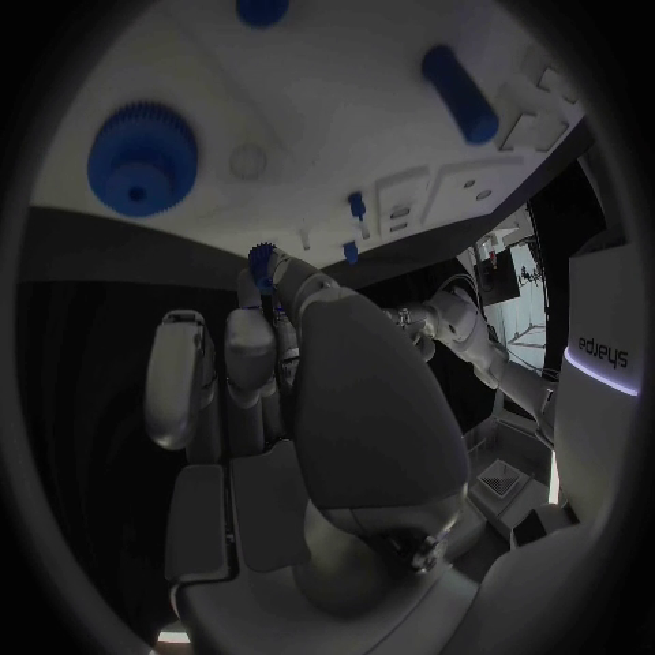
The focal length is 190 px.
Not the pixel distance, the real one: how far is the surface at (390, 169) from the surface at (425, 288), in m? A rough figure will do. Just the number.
1.21
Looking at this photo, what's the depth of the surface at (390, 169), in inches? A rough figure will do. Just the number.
5
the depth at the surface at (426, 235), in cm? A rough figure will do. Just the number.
29
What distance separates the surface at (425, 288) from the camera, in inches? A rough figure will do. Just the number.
45
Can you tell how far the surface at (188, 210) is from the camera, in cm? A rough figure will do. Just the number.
10
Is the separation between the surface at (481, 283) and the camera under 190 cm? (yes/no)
Yes
